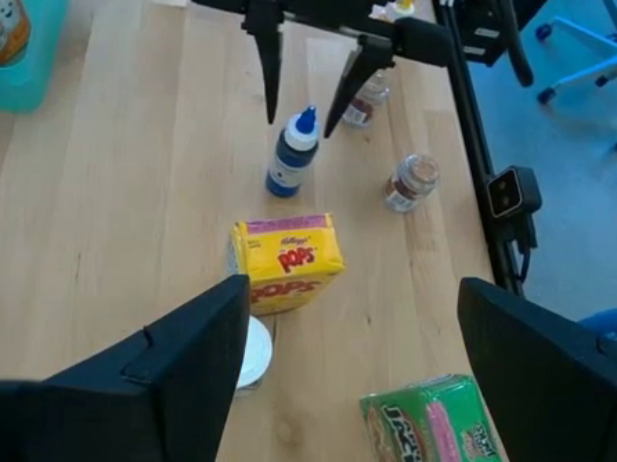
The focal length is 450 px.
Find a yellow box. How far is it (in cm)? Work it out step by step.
Location: (284, 249)
Opposite edges: (230, 270), (342, 259)
Span in pixels = sqrt((342 - 230)^2 + (270 - 259)^2) = 113 px
True span ≈ 7.2 cm
Distance from the camera = focal length * true span / span in pixels = 450 * 7.2 / 113 = 28.7 cm
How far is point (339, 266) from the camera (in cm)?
29.5
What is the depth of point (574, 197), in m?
1.665
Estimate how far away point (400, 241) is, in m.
0.456
